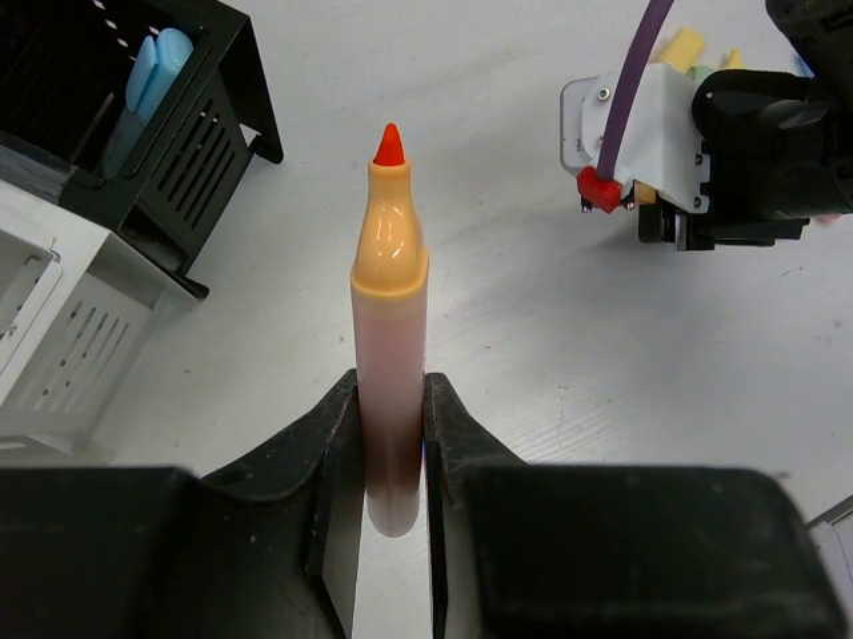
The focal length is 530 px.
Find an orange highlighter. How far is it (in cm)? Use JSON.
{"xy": [392, 256], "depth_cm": 9.4}
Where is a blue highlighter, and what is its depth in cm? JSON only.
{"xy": [161, 59], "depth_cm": 21.4}
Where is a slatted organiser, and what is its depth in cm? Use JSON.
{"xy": [84, 298], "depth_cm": 21.7}
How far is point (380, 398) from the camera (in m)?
0.112
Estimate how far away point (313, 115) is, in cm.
35.4
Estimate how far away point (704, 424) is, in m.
0.355
